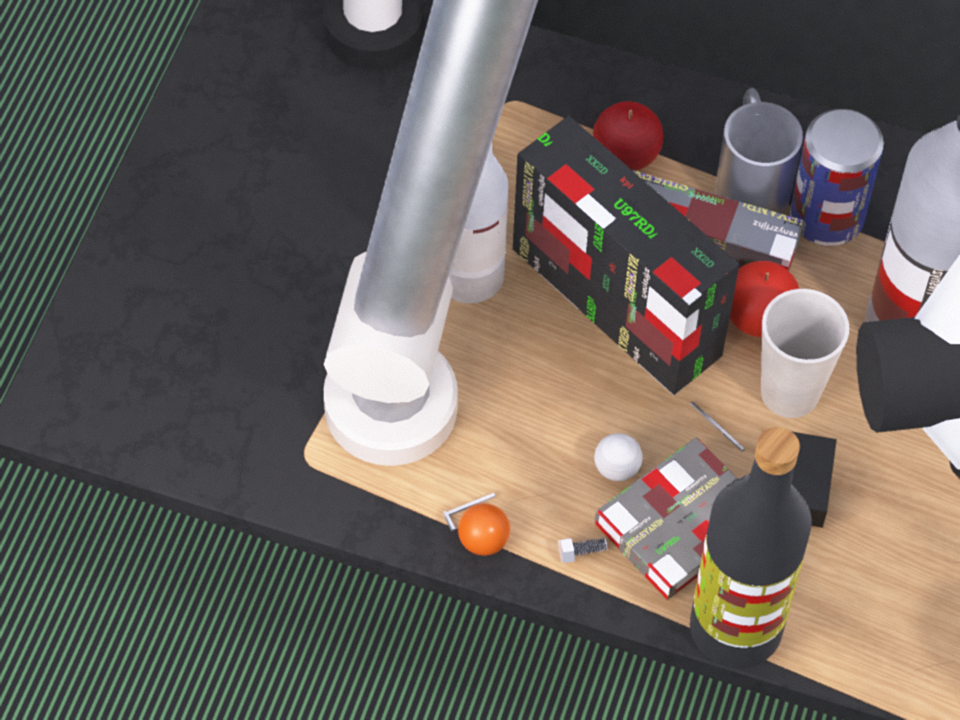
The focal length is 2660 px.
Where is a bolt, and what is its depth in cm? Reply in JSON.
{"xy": [579, 548], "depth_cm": 217.9}
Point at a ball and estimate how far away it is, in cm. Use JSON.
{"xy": [618, 457], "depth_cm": 219.5}
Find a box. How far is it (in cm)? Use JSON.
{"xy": [622, 254], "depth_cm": 218.0}
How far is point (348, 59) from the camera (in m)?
2.435
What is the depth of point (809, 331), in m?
2.235
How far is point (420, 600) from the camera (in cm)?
290.1
